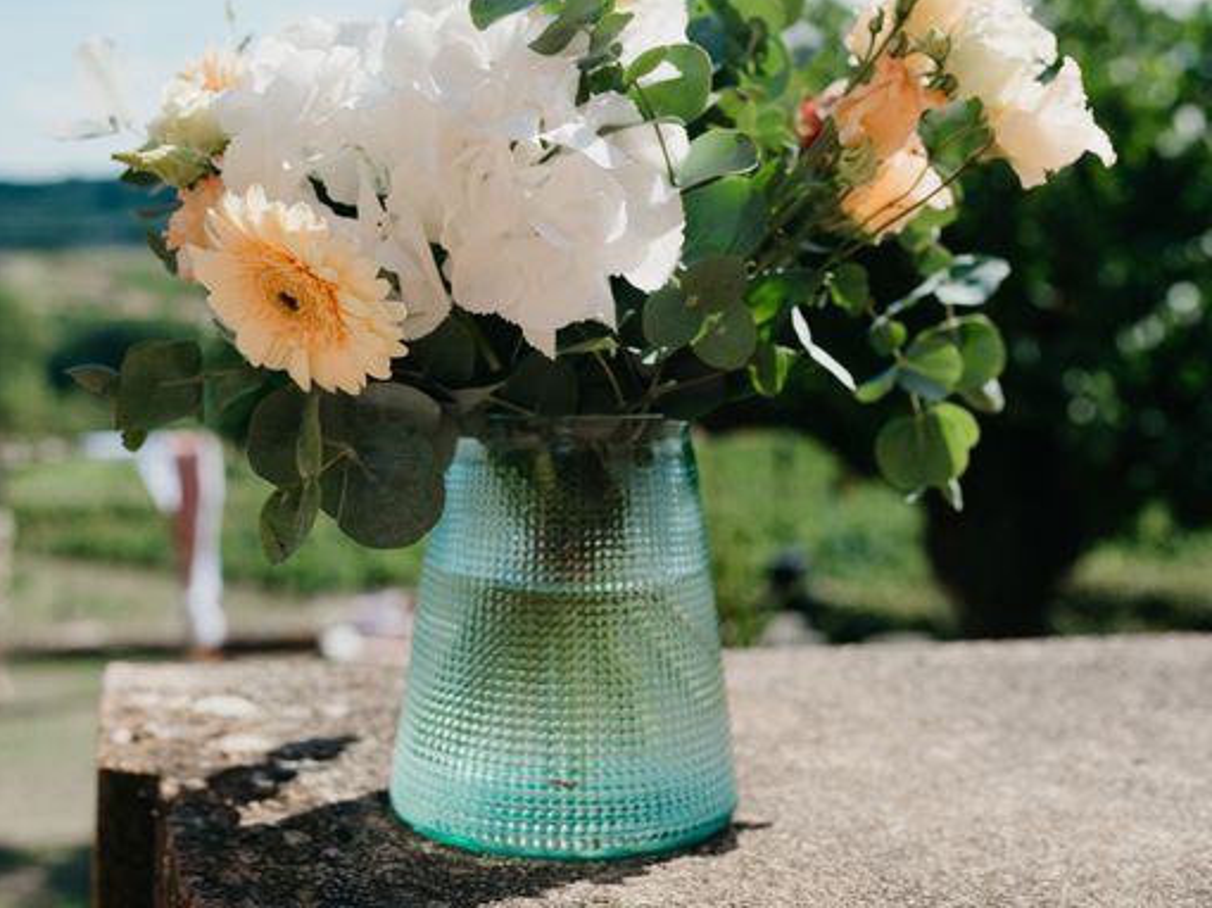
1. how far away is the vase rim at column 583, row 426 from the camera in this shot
Approximately 41.7 inches
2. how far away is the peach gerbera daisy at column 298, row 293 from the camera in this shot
Approximately 37.4 inches
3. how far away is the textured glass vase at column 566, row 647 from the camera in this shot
Approximately 41.9 inches
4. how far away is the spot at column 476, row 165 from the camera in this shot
Approximately 38.0 inches
